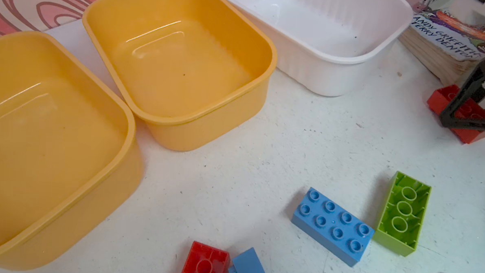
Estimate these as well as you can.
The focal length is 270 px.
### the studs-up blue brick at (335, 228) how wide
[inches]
1.4 inches

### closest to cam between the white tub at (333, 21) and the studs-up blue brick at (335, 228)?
The studs-up blue brick

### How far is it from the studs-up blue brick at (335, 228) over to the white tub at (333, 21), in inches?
12.5 inches

